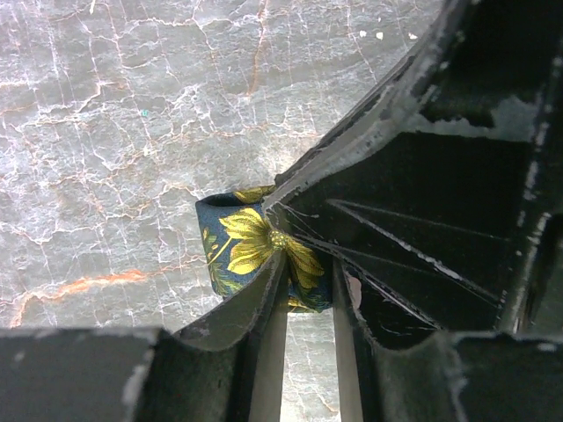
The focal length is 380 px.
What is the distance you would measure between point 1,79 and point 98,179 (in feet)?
0.237

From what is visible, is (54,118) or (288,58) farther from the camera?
(54,118)

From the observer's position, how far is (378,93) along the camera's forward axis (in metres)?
0.091

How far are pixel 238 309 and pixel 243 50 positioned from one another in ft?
0.417

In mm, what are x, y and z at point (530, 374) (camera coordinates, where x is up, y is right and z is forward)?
(-14, 21, 29)

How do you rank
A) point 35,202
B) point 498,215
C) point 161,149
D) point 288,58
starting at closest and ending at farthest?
point 498,215 < point 288,58 < point 161,149 < point 35,202

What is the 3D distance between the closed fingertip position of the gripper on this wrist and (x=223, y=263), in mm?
35

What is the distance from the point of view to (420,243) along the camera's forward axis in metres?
0.085

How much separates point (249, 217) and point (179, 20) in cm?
10.1

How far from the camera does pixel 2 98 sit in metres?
0.208

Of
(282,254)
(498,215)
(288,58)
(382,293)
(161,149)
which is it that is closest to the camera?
(498,215)

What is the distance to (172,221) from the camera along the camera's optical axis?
0.195m

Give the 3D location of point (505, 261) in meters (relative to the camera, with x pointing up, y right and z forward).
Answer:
(-0.010, 0.045, 0.072)

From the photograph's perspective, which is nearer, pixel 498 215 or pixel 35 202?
pixel 498 215

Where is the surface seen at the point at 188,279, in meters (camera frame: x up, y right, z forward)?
(-0.035, -0.046, 0.197)

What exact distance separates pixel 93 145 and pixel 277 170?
96 millimetres

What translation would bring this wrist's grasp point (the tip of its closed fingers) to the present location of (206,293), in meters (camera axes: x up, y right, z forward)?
(-0.023, -0.049, 0.047)

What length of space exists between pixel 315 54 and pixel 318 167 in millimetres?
95

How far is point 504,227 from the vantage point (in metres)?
0.070

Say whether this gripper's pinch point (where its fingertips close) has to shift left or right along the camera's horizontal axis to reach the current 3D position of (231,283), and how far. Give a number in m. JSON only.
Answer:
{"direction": "left", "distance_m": 0.031}

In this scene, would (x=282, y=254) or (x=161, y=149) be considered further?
(x=161, y=149)

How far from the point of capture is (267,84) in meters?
0.173

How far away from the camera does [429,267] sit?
0.281ft

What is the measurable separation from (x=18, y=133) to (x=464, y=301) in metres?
0.226

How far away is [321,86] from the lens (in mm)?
167

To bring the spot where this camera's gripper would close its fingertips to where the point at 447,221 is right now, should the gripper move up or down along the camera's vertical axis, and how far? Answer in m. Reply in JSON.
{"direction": "up", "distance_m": 0.017}

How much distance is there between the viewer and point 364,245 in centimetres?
10.0
